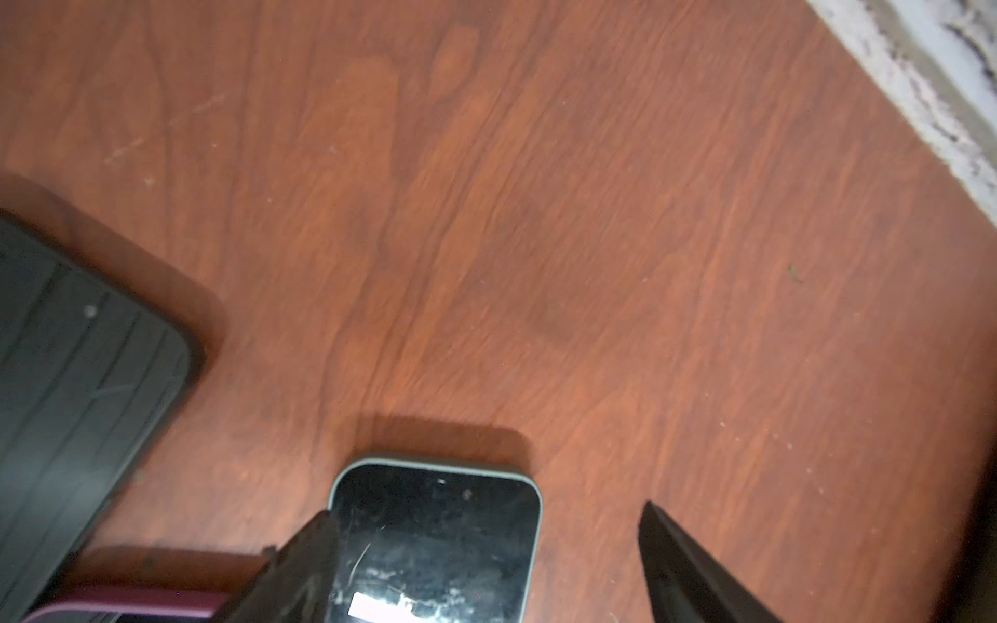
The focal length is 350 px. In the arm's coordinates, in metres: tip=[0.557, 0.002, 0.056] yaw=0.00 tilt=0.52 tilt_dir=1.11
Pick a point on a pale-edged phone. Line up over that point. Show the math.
Pale-edged phone: pixel (436, 539)
Spot straight below the gripper: (471, 469)
Gap right in the image ≈ -0.012 m
Gap up in the image ≈ -0.021 m
Image right, in the arm's axes = (cos(yaw), sin(yaw)) = (cos(0.00), sin(0.00)) = (1.000, 0.000)
Image up, in the arm's axes = (-sin(yaw), cos(yaw)) = (0.000, 1.000)
Move = gap right * image right + gap up * image up = -0.012 * (1.000, 0.000) + (-0.021) * (0.000, 1.000) = (-0.012, -0.021) m
New position = tip + move = (0.557, 0.002) + (-0.012, -0.021) = (0.545, -0.019) m
Distance to move = sqrt((-0.012)^2 + (-0.021)^2) = 0.024 m
Lined up before the move (within 0.02 m)? 0.024 >= 0.02, so no
